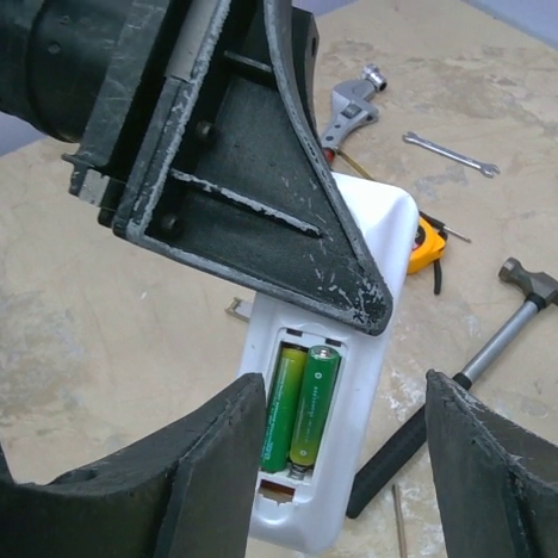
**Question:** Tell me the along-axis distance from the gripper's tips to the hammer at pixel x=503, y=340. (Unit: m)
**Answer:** I'd say 0.16 m.

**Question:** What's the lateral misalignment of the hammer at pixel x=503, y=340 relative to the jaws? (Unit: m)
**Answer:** 0.12 m to the right, more or less.

